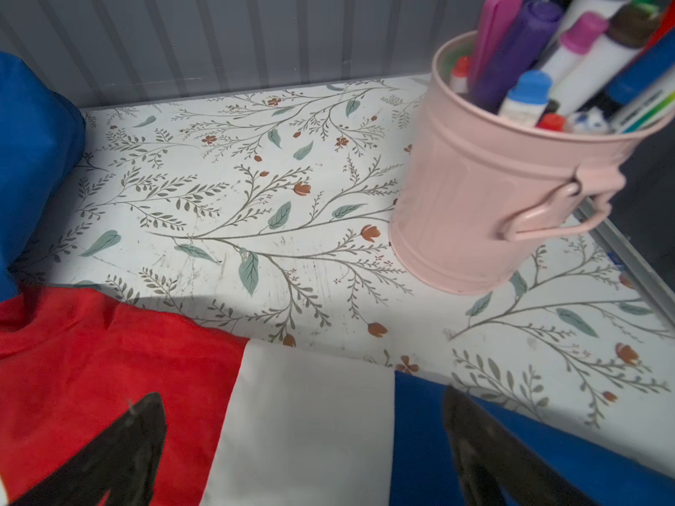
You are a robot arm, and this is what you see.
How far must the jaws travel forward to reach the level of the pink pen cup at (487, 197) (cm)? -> Estimated 7.3cm.
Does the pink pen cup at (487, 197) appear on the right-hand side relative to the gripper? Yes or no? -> Yes
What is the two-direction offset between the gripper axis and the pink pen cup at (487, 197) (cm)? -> The gripper should go 8.5cm to the right and 4.7cm up.
